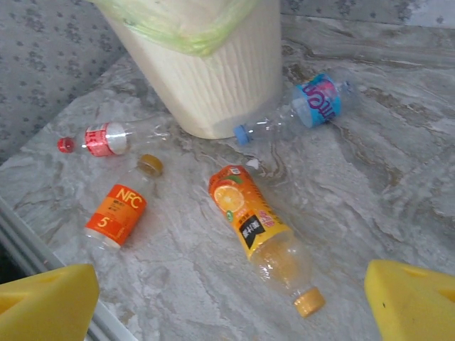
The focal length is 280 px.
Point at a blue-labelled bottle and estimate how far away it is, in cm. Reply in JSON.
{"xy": [313, 102], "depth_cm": 40.7}
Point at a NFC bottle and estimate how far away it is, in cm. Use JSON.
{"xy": [115, 214], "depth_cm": 38.9}
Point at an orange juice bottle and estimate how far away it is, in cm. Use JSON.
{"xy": [248, 219], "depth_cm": 33.2}
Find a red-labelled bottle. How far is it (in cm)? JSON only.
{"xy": [102, 138], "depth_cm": 48.8}
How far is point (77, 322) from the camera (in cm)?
8.3
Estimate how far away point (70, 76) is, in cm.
72.4
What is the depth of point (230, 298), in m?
0.34
